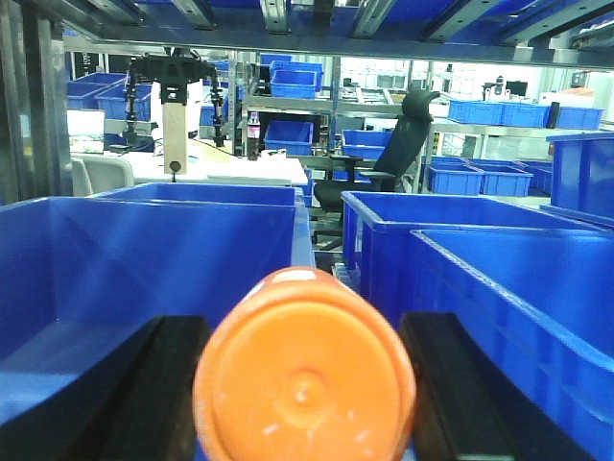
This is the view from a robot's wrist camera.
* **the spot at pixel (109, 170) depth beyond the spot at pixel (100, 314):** 934 mm.
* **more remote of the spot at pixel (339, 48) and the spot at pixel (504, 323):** The spot at pixel (339, 48).
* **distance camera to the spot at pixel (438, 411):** 83 mm.
